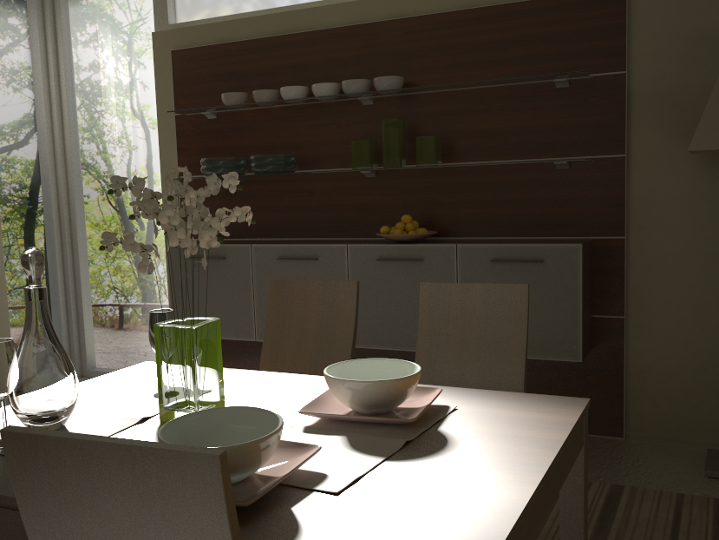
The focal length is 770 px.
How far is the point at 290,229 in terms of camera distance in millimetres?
4694

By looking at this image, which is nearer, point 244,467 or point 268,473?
point 244,467

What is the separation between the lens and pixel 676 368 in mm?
3885

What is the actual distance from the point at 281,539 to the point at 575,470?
3.16ft

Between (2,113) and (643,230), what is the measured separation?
4.14 metres

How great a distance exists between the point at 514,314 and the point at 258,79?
283cm

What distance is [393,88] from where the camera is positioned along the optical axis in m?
4.12

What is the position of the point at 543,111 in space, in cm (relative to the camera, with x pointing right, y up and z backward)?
(95, 81, -399)

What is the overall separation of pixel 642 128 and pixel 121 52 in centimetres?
346

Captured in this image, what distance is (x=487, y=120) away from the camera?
13.5 ft

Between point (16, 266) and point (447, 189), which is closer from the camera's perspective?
point (447, 189)

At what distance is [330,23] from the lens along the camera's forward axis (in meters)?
4.48

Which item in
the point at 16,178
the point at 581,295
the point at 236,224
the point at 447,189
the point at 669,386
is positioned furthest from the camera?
the point at 16,178

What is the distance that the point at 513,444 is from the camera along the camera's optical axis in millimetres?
1603

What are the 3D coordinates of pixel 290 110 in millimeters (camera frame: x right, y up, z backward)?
(-416, 952, -4611)

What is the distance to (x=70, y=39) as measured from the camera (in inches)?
216

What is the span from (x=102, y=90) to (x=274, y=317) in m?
3.36

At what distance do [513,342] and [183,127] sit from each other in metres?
3.23

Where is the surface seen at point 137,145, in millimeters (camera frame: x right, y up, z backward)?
(-1541, 863, -5324)

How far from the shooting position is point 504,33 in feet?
13.2

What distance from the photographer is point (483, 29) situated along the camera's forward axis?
4071mm

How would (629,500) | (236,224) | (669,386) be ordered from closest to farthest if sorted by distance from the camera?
(629,500), (669,386), (236,224)

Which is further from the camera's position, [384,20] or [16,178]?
[16,178]
